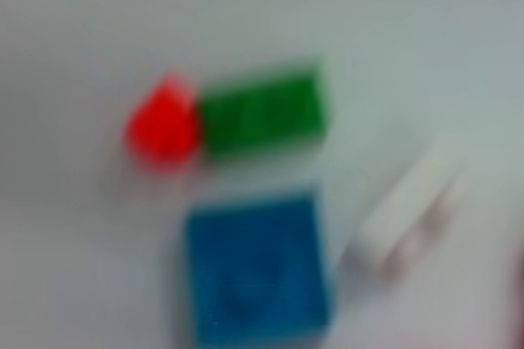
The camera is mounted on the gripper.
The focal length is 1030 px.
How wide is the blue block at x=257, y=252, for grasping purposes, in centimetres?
3cm
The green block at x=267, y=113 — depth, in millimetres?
262mm
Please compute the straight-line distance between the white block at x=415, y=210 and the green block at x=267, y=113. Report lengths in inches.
2in
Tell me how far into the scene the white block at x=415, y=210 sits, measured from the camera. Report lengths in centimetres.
25cm
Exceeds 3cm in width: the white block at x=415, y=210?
no
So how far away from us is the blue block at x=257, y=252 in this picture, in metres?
0.25m
